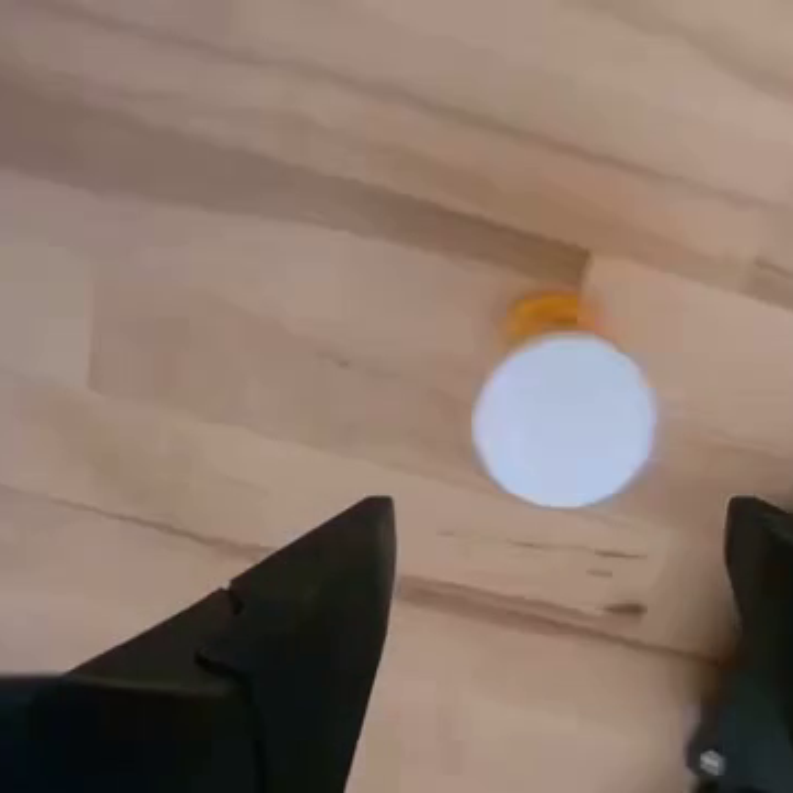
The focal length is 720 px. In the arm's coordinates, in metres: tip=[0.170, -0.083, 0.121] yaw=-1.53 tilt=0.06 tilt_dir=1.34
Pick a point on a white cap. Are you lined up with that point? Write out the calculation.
White cap: pixel (562, 415)
Going straight down, the gripper lands at: (560, 380)
Offset right in the image ≈ 0.001 m
Offset up in the image ≈ -0.009 m
Image right, in the arm's axes = (cos(yaw), sin(yaw)) = (cos(-1.53), sin(-1.53)) = (0.041, -0.999)
Image up, in the arm's axes = (-sin(yaw), cos(yaw)) = (0.999, 0.041)
Move = offset right × image right + offset up × image up = 0.001 × (0.041, -0.999) + (-0.009) × (0.999, 0.041) = (-0.009, -0.001) m
Target = tip + move = (0.170, -0.083) + (-0.009, -0.001) = (0.161, -0.084) m
Length of the move = √((-0.009)² + (-0.001)²) = 0.009 m
Lined up (within 0.02 m)? 0.009 < 0.02, so yes
